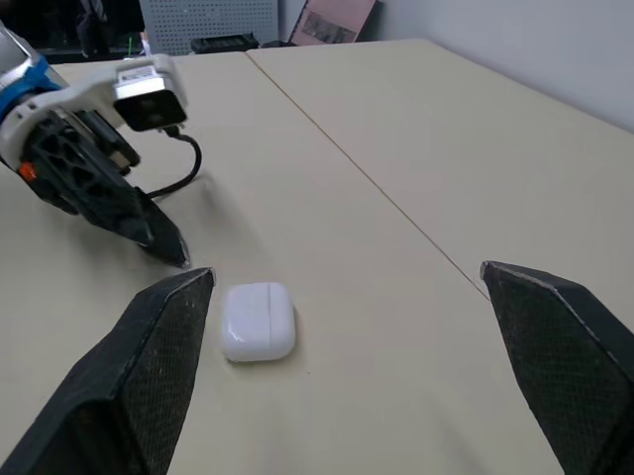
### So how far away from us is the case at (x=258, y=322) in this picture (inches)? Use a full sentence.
Along the camera's viewing axis, the case at (x=258, y=322) is 8.6in out.

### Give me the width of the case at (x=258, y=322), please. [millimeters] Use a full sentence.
A gripper closing on the case at (x=258, y=322) needs an opening of about 41mm.

